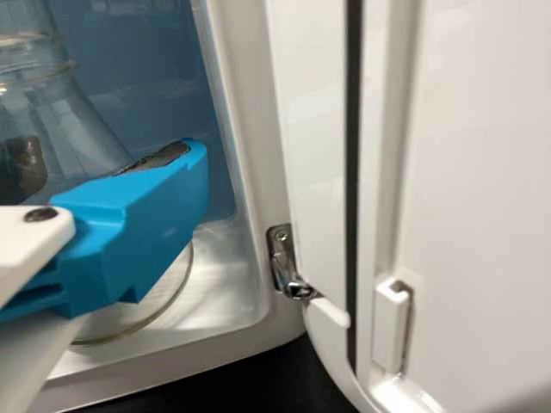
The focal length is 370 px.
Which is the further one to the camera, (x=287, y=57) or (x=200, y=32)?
(x=200, y=32)

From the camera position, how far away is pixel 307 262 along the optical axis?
132 millimetres

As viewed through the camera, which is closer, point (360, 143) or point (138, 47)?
point (360, 143)

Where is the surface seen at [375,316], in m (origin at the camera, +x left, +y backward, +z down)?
(-0.030, -0.110, 0.032)

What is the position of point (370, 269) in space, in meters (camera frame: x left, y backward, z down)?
(-0.027, -0.101, 0.017)

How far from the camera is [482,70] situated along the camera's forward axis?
0.209 feet

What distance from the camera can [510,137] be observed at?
0.213 feet

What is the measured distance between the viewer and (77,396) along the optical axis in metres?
0.17

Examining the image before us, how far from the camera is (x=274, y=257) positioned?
15.1 cm

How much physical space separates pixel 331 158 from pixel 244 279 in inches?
4.37

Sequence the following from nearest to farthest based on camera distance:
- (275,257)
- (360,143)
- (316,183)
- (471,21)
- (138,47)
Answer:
(471,21) < (360,143) < (316,183) < (275,257) < (138,47)

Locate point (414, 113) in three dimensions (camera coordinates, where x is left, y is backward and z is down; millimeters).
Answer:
(-29, -77, -19)

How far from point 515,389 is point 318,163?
7.1cm

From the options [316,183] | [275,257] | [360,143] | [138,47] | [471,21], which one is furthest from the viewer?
[138,47]

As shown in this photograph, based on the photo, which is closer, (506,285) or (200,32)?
(506,285)

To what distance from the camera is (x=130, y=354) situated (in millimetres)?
167

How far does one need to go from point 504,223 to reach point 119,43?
0.19 metres

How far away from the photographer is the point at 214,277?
0.20 metres

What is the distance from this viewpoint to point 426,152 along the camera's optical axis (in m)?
0.08

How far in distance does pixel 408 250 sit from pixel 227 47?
0.07m

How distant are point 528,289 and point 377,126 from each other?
44 mm

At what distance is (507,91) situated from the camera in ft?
0.20

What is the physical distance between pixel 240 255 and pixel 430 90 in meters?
0.15
